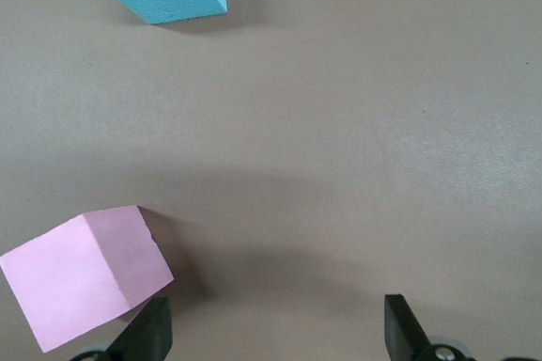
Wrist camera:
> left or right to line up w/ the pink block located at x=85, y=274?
Left.
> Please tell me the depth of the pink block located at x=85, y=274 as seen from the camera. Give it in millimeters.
205 millimeters.
